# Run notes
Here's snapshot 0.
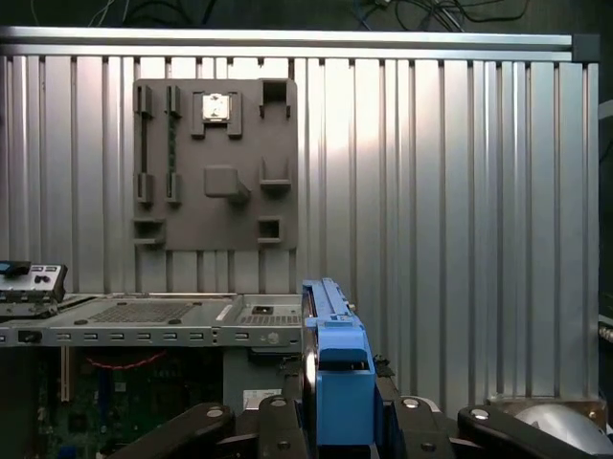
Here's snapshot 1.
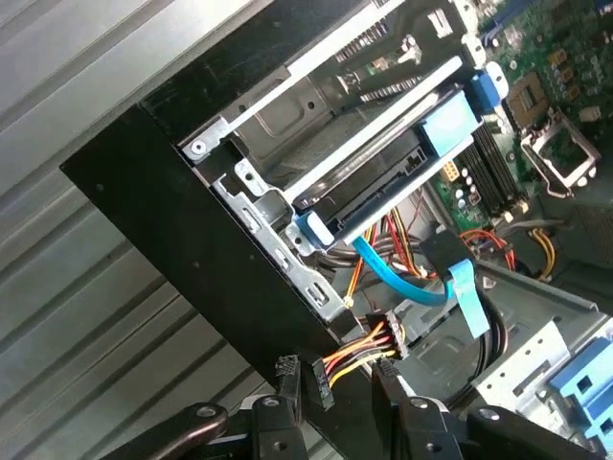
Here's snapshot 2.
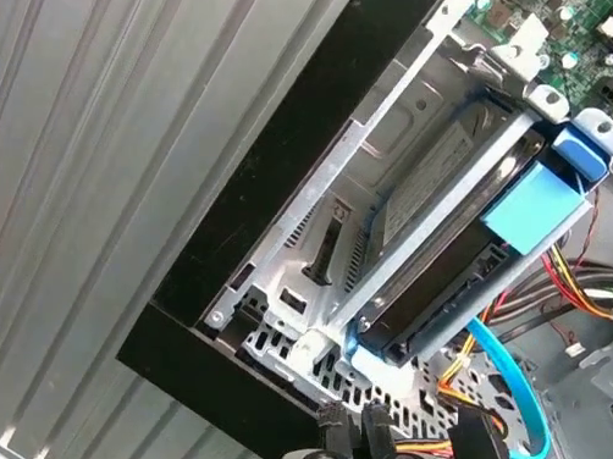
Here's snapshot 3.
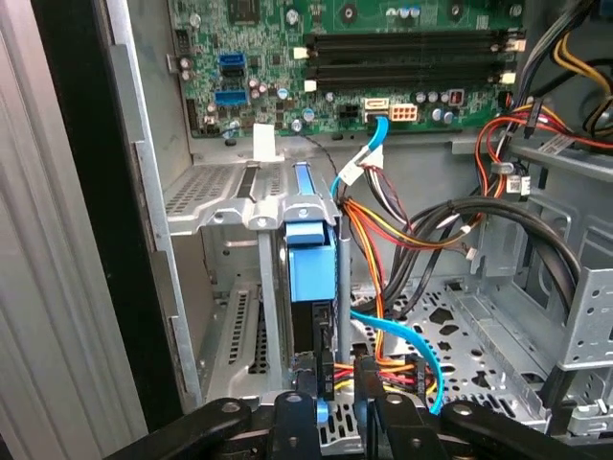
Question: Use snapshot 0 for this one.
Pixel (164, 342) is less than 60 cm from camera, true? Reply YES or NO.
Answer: YES.

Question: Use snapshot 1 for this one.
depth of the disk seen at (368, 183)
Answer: 18.1 cm.

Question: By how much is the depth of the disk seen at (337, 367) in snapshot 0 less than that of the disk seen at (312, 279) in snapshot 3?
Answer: 4.7 cm.

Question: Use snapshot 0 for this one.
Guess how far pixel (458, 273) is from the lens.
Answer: 50.1 cm.

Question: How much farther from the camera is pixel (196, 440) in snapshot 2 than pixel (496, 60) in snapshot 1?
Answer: 11.4 cm.

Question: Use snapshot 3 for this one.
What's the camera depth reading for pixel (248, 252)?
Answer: 34.2 cm.

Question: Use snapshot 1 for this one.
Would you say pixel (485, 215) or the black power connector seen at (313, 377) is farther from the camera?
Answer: Pixel (485, 215).

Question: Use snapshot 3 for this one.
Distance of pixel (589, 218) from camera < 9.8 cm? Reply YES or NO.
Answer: NO.

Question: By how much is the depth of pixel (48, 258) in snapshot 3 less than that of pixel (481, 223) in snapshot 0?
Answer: 16.5 cm.

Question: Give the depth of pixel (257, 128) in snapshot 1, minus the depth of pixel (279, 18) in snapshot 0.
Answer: -100.7 cm.

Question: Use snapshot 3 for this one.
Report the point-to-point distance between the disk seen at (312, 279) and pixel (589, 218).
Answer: 17.4 cm.

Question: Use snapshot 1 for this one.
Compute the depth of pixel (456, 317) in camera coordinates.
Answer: 37.0 cm.

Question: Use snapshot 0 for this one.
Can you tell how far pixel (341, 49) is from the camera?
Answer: 49.4 cm.

